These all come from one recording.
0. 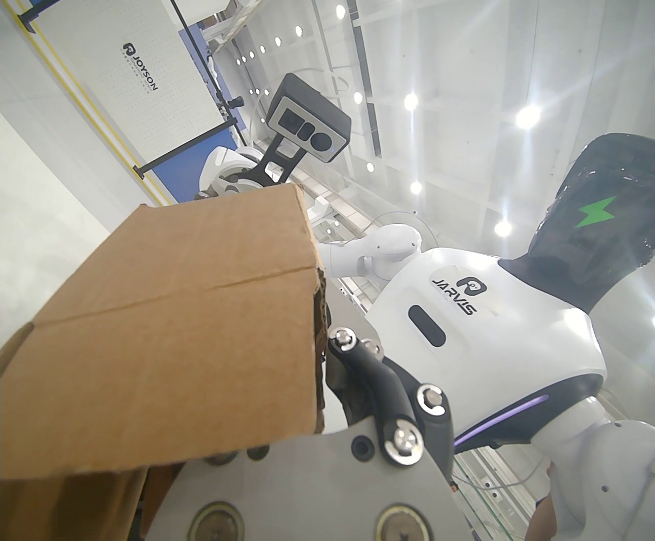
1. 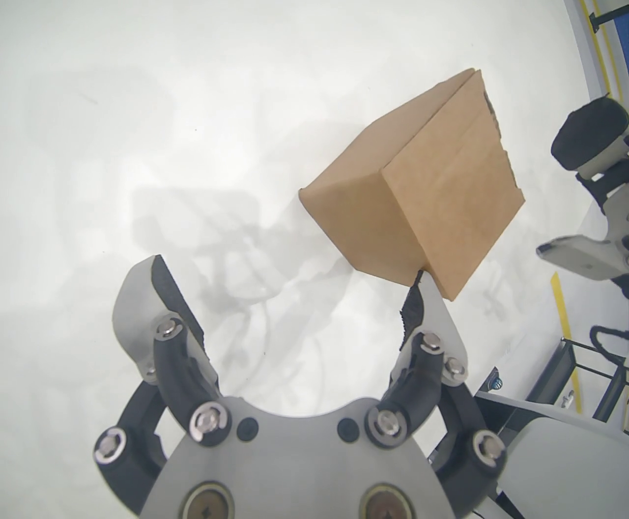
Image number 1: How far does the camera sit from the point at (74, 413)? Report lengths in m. 0.13 metres
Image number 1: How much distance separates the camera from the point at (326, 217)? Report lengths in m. 0.15 metres
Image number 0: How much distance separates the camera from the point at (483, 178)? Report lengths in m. 3.99 metres
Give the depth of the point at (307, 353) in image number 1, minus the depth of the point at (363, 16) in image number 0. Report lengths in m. -3.67 metres
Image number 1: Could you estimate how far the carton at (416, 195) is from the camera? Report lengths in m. 0.10 metres
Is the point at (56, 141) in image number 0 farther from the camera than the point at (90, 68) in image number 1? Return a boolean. True
